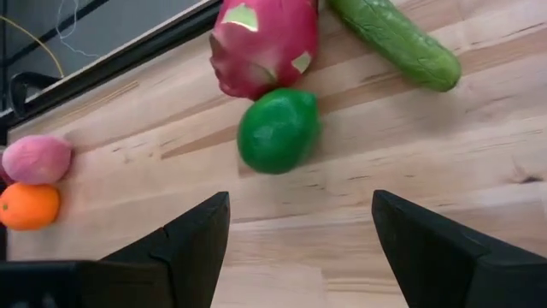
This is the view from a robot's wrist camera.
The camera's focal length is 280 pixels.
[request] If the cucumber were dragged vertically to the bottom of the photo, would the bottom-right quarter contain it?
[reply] yes
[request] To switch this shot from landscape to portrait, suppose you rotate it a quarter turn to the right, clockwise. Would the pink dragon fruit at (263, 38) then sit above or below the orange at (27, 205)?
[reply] below
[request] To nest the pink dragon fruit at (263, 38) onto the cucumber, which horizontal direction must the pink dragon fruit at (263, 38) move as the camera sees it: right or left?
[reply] right
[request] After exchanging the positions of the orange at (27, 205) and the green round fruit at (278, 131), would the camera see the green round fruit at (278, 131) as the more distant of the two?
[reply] yes
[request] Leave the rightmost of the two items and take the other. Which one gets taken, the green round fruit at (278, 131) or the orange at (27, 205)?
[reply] the orange
